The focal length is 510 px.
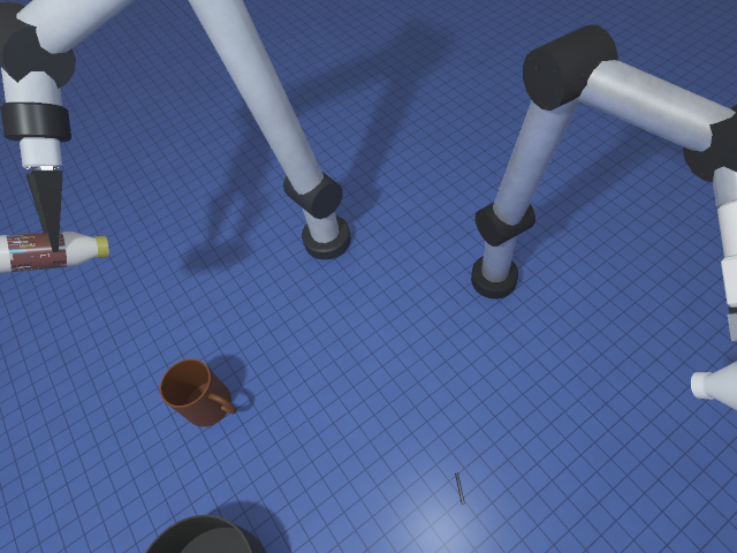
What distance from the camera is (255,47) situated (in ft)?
2.23

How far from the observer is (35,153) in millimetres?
632

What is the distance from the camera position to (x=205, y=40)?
1.59 metres

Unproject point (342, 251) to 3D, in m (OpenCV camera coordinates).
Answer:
(-0.055, -0.053, 1.079)

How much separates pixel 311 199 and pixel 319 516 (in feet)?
1.75

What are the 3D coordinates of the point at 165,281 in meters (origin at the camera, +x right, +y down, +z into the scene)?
(-0.433, 0.011, 1.099)

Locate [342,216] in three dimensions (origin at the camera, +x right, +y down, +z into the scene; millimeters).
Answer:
(-58, -136, 1147)

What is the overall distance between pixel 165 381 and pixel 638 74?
808mm

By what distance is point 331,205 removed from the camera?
38.29 inches

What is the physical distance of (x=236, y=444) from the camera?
89.0 centimetres

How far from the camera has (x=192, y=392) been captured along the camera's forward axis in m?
0.95

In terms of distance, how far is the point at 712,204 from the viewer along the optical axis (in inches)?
41.59

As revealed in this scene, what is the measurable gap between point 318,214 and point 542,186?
521 millimetres

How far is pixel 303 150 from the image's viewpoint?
0.85 meters

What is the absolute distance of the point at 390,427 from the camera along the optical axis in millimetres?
875

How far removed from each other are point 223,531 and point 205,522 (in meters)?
0.05

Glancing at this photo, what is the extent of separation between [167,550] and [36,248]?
1.547 ft

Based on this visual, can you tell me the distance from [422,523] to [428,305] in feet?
1.27
